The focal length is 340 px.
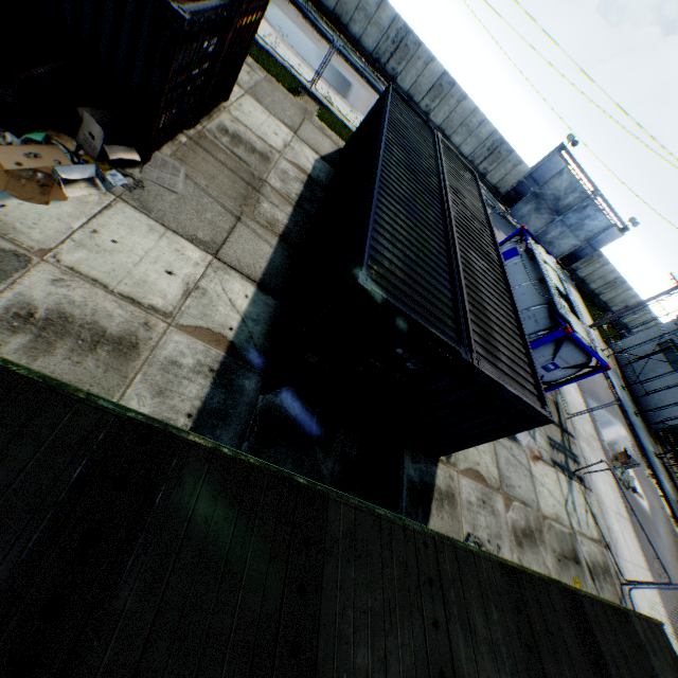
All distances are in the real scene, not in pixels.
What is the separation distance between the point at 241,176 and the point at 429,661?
34.2ft

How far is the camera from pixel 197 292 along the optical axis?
680 cm

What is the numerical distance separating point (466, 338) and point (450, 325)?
0.44 meters

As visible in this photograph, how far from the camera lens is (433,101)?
26.6 metres

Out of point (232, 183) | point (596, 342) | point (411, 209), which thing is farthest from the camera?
point (596, 342)

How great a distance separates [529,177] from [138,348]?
34.3 metres

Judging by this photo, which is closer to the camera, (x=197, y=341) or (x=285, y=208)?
(x=197, y=341)

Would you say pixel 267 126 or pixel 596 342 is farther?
pixel 596 342

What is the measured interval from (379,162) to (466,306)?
3.99 m

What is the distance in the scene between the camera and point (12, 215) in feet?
17.7

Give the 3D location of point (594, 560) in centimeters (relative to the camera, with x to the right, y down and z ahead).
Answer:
(853, 740, 1130)

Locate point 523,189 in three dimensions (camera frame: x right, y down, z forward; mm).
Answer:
(16564, -13431, 30375)

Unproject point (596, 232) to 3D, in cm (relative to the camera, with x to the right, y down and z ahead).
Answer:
(2471, -1020, 3247)

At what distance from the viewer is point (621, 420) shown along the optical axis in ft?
73.6

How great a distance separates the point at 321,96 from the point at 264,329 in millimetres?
14607

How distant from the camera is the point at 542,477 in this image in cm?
1186

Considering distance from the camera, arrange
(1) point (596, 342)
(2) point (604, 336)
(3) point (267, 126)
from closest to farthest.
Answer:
(3) point (267, 126), (1) point (596, 342), (2) point (604, 336)

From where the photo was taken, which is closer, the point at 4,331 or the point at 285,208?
the point at 4,331

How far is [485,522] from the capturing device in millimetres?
8836

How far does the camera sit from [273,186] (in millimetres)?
10242

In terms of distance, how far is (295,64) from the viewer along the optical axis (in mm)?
16312

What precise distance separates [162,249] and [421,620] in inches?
280

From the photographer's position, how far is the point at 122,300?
5.81 meters
